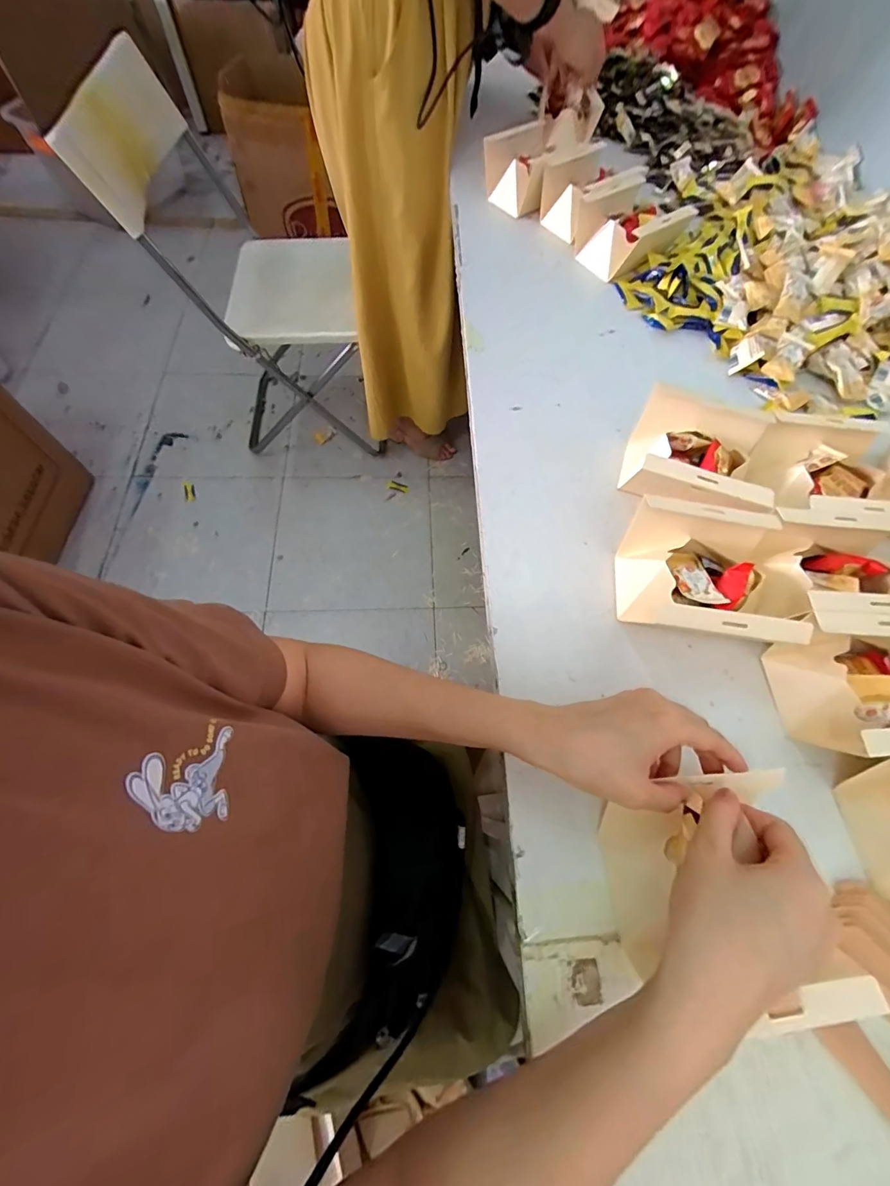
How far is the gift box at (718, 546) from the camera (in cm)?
41.0
